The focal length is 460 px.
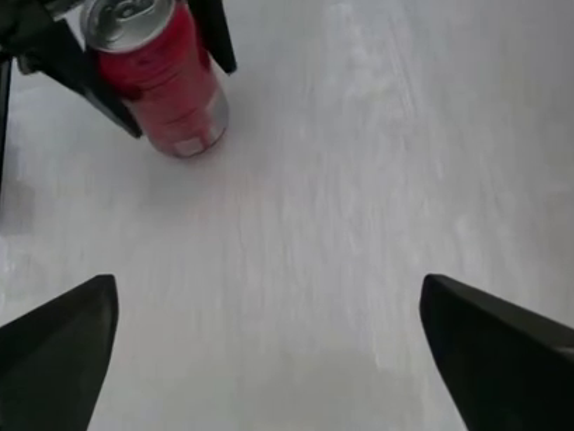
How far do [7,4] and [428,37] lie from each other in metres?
0.285

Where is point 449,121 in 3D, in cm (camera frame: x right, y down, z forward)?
(11.1, -6.5, 33.6)

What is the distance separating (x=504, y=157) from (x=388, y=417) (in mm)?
184

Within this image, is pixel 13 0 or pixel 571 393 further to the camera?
pixel 13 0

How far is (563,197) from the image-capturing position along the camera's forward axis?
31.1cm

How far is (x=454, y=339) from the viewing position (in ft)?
0.325

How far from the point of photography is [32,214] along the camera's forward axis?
349 mm

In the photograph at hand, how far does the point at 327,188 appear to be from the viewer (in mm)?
330

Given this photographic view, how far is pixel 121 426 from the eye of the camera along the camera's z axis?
0.291m

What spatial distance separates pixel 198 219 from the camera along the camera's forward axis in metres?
0.332

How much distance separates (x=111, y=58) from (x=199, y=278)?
155mm

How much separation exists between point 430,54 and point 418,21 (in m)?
0.030

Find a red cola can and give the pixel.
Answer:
[157,76]

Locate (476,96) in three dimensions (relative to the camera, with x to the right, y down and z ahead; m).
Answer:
(0.131, -0.083, 0.340)

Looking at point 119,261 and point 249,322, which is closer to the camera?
point 249,322

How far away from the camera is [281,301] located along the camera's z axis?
1.007 ft

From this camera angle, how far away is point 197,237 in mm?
328
